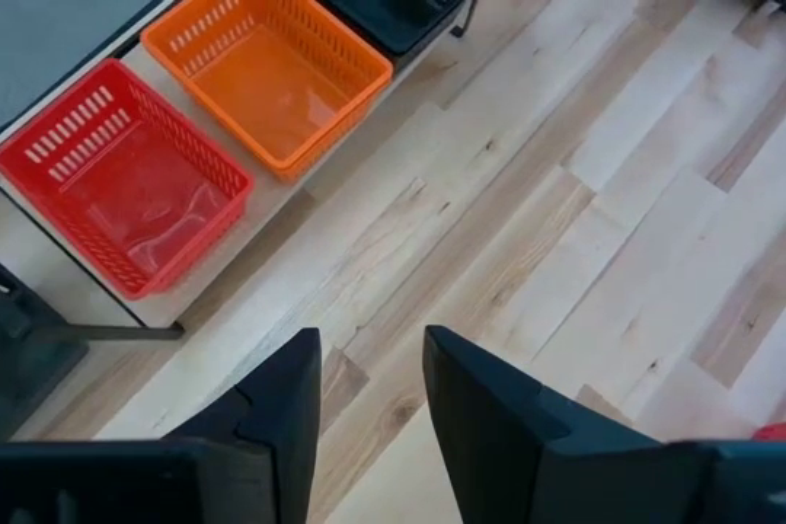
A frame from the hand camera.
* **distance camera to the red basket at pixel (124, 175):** 0.378 meters
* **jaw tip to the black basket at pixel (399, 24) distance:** 0.334 meters
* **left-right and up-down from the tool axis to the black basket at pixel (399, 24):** 0.045 meters right, 0.109 meters up
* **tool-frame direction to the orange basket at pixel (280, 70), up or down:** up
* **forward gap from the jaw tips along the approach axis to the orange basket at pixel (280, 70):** 0.336 meters
